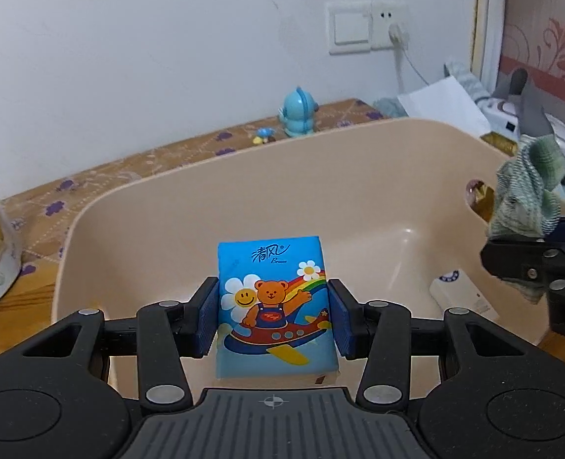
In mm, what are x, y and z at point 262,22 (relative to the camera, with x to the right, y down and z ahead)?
(-28, -304, 483)

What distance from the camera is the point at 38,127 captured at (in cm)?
42.6

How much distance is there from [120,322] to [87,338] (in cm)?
2.0

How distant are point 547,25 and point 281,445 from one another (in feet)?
2.684

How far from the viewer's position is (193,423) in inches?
2.18

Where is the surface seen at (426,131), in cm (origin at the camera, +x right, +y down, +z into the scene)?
(12.2, -8.0, 28.5)

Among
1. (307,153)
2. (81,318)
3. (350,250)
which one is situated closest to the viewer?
(81,318)

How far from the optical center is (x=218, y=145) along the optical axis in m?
0.516

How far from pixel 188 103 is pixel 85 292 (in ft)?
1.275

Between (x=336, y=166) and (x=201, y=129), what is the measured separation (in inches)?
12.80

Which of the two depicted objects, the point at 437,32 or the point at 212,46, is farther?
the point at 437,32

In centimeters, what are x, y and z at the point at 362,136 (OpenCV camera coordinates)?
(6.4, -7.3, 28.1)

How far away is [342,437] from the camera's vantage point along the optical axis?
0.053 m

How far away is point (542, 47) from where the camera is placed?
21.40 inches

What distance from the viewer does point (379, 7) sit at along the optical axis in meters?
0.537

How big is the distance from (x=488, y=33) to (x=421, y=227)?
0.612 metres

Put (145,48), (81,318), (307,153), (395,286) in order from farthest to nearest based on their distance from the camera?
(145,48) → (395,286) → (307,153) → (81,318)

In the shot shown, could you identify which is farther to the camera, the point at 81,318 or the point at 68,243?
the point at 68,243

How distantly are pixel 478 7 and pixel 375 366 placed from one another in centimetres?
84.6

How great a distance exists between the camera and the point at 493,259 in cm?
16.3

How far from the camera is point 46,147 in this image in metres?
0.448

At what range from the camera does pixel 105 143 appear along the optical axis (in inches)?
19.25

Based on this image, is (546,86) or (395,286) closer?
(395,286)
